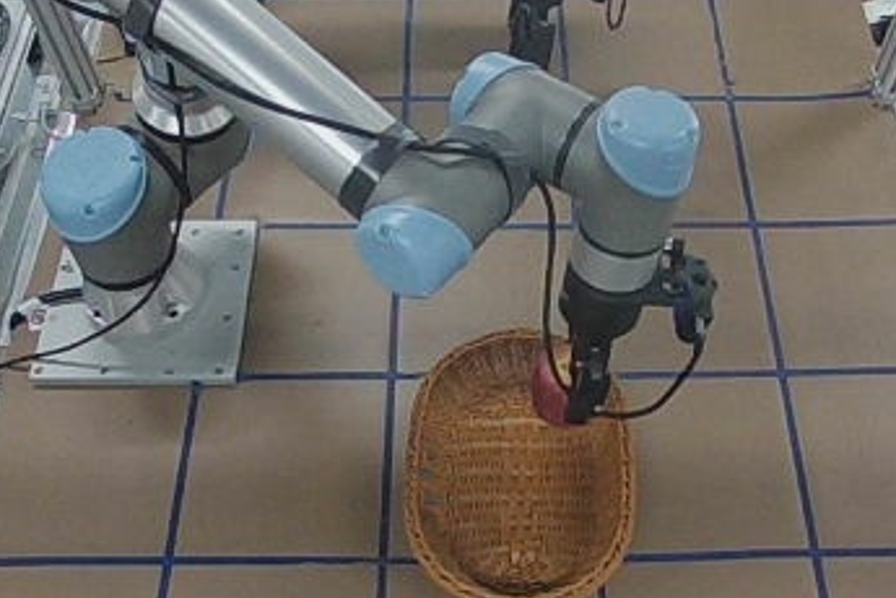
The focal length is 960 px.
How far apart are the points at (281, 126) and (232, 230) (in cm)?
63.8
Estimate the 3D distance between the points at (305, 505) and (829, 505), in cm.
59.6
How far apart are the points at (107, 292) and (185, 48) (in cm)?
55.0
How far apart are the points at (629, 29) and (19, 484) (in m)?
1.10
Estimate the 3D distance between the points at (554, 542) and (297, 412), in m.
0.35
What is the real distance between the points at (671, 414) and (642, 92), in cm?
55.3
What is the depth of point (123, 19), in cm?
67.8
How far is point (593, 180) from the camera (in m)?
0.69
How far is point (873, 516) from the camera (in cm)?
108.4
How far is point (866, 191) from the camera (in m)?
1.32
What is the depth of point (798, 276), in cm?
124.9
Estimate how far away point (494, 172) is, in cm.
70.9
